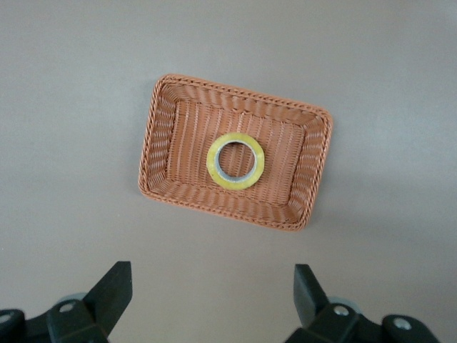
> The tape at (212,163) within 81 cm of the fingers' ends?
Yes
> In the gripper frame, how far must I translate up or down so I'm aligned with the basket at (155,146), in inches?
Up 3.3 in
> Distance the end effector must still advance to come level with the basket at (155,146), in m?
0.401 m
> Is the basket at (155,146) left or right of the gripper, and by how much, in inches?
Left 5.6 in
